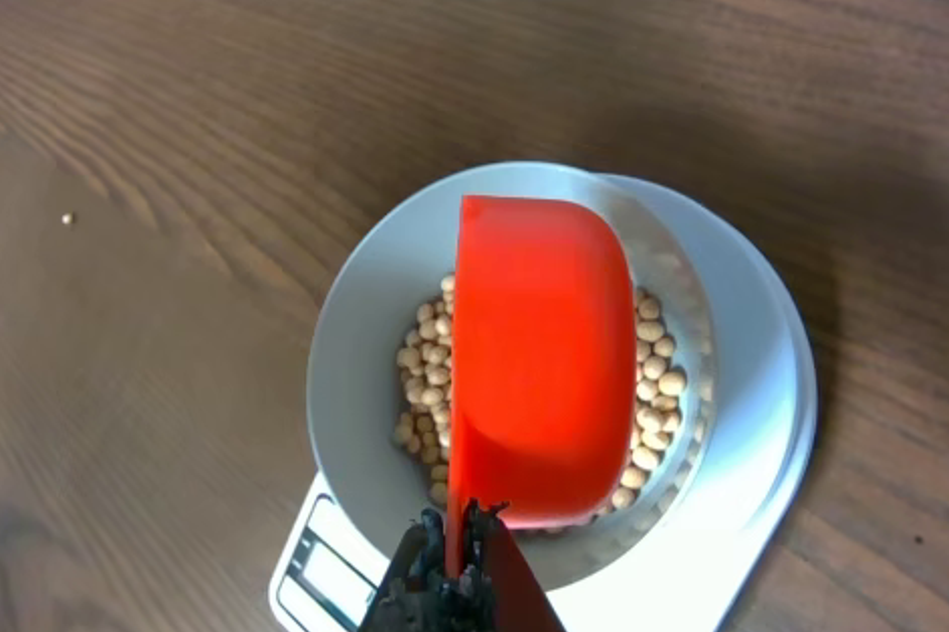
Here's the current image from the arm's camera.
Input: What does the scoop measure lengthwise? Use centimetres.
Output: 6.2
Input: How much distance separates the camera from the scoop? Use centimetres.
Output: 11.5
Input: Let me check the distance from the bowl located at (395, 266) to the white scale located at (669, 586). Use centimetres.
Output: 13.1
